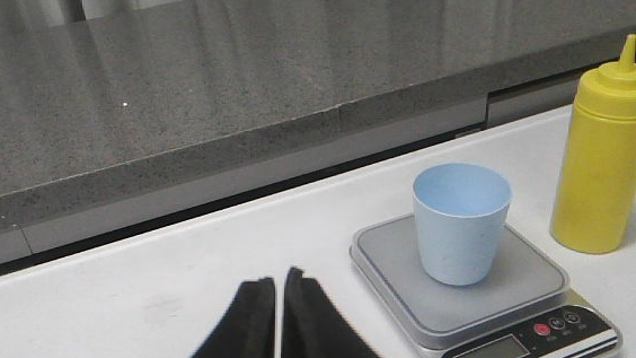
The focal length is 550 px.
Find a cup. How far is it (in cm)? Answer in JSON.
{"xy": [461, 200], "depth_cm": 47.4}
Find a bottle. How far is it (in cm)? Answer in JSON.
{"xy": [597, 184], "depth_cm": 49.2}
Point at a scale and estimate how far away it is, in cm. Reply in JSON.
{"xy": [509, 339], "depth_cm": 43.5}
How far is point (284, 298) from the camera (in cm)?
11.2
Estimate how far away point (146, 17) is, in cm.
106.4
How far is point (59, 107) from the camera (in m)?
0.736
